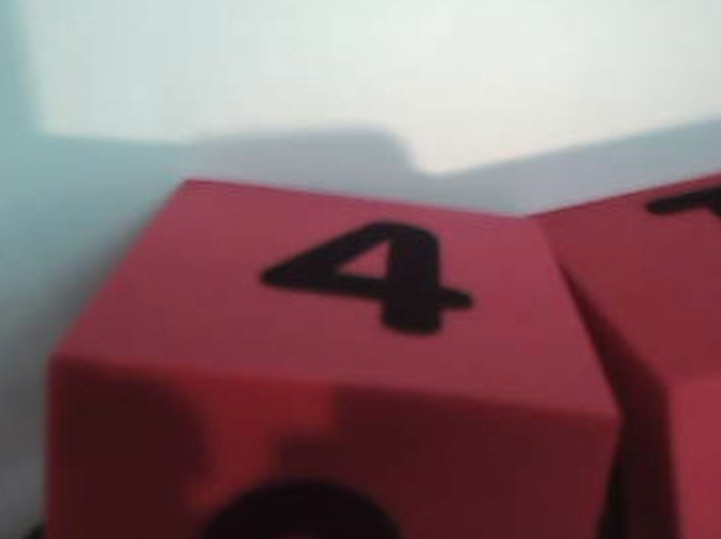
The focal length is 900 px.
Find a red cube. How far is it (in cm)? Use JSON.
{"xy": [336, 414], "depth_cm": 7.5}
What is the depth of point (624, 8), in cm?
12.9
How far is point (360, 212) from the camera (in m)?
0.118
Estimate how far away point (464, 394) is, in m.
0.075
